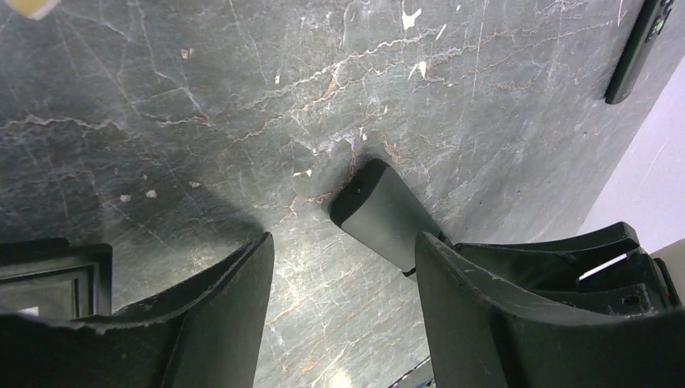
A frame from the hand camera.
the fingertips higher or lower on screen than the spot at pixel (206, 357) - Higher.
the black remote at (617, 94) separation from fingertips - 35.2 centimetres.
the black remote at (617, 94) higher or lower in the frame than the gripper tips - Higher.
